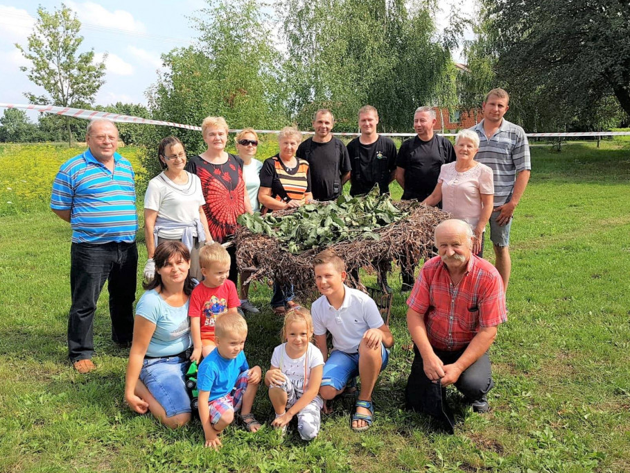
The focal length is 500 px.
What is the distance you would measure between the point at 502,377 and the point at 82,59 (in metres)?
29.3

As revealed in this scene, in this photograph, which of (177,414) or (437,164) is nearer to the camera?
(177,414)

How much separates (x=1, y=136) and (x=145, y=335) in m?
45.2

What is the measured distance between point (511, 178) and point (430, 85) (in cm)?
2059

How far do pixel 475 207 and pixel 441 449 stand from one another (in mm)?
2255

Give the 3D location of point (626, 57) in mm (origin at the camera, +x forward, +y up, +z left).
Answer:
(14910, 5334, -9263)

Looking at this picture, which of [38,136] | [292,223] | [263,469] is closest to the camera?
[263,469]

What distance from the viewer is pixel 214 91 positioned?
907 centimetres

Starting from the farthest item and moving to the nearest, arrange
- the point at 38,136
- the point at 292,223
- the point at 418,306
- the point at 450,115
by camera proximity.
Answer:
the point at 38,136, the point at 450,115, the point at 292,223, the point at 418,306

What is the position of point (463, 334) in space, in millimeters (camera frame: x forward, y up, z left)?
(3358, -660, -998)

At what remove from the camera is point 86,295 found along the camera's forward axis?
407 centimetres

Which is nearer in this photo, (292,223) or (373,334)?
(373,334)

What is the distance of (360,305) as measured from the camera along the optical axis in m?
3.46

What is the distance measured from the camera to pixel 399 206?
15.0ft

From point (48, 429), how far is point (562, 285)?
5548 mm

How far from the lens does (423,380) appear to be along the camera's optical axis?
11.2 ft

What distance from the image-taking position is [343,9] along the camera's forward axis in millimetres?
23296

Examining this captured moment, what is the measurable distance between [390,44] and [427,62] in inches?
79.1

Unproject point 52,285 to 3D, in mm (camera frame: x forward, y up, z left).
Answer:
(6391, -631, 3392)

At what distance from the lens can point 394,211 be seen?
4.24 meters

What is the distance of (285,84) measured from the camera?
66.7ft

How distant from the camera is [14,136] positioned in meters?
39.4

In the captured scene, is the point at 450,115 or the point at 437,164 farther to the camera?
the point at 450,115
